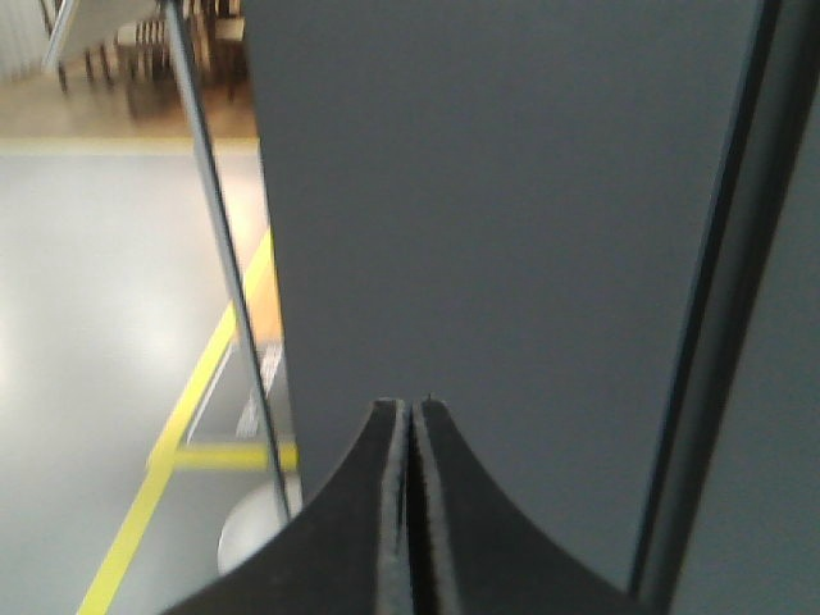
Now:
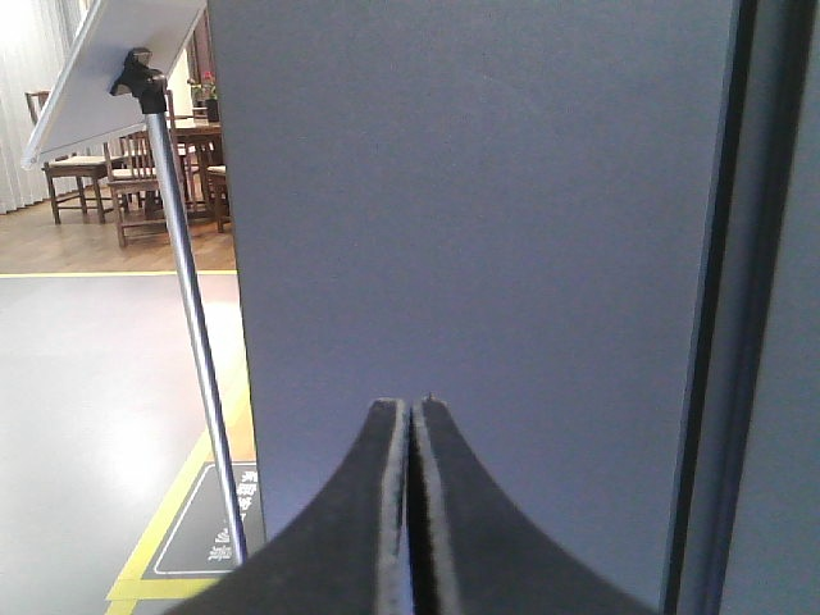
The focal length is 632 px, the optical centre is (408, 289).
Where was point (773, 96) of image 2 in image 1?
[802, 21]
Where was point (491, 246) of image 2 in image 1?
[509, 167]
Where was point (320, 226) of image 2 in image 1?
[344, 145]
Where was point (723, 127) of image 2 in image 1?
[748, 52]
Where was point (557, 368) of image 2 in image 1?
[566, 282]
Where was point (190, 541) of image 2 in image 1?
[220, 408]
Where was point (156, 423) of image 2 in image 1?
[181, 299]
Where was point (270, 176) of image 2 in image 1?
[294, 94]
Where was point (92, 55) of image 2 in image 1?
out of view
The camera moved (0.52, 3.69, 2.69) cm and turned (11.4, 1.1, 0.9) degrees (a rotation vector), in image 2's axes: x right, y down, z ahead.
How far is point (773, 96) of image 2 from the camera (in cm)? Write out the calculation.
Match in image 1: (802, 21)
Lens distortion: small
Corrected for the turn = (802, 21) rotated by (-11.4, -1.1, -0.9) degrees = (759, 156)
Parallax in y = 156 − 96 = 60 px
Pixels from centre = 156 − 289 = -133 px
Depth = (focal length × move down − pixels from centre × move ahead) / parallax = (632 × 3.69 − (-133) × 2.69) / 60 = (2332.08 − (-357.77)) / 60 = 2689.85 / 60 = 44.8 cm
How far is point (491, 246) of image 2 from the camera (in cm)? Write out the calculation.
Match in image 1: (509, 167)
Lens distortion: small
Corrected for the turn = (509, 167) rotated by (-11.4, -1.1, -0.9) degrees = (494, 293)
Parallax in y = 293 − 246 = 47 px
Pixels from centre = 293 − 289 = 4 px
Depth = (focal length × move down − pixels from centre × move ahead) / parallax = (632 × 3.69 − 4 × 2.69) / 47 = (2332.08 − 10.76) / 47 = 2321.32 / 47 = 49.4 cm
